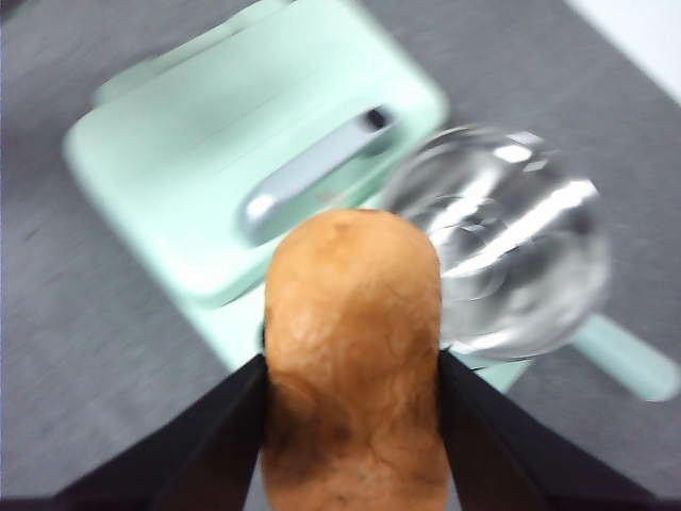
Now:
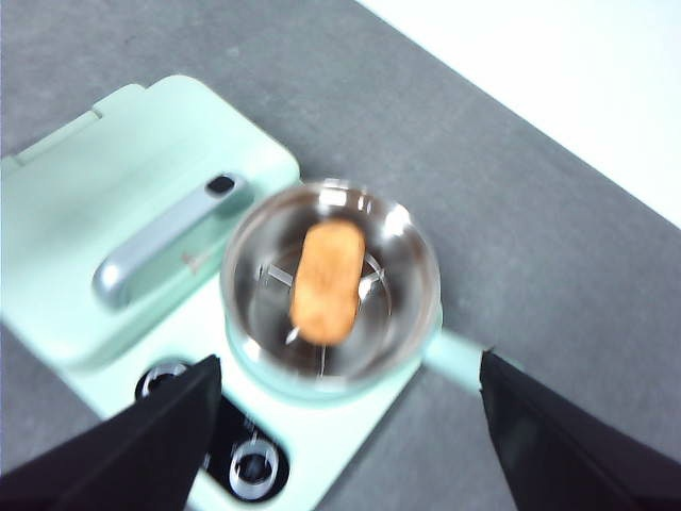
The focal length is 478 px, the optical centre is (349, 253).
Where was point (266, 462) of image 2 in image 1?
hidden
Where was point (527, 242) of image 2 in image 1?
[656, 224]
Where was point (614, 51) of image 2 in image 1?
out of view
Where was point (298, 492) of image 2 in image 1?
hidden
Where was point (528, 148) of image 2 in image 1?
[665, 121]
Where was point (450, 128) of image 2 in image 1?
[585, 87]
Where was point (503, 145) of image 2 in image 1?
[640, 114]
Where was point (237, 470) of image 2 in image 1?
hidden
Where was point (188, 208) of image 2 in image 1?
[343, 141]
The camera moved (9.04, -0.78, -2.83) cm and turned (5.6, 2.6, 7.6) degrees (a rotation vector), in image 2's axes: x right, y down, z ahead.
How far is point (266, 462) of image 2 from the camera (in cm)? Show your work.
In image 1: hidden, so can't triangulate
Depth by eye: about 33.8 cm
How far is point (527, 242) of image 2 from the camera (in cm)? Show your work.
In image 1: (656, 224)
Lens distortion: small
Corrected for the turn = (656, 224) rotated by (-5.6, -2.6, -7.6) degrees = (622, 233)
Disparity in x = 622 - 527 = 95 px
Pixels from centre = 622 - 349 = 273 px
Depth = (focal length * move right - pixels from centre * move ahead) / disparity = (478 * 9.04 - 273 * (-2.83)) / 95 = (4321.12 - (-772.59)) / 95 = 5093.71 / 95 = 53.6 cm
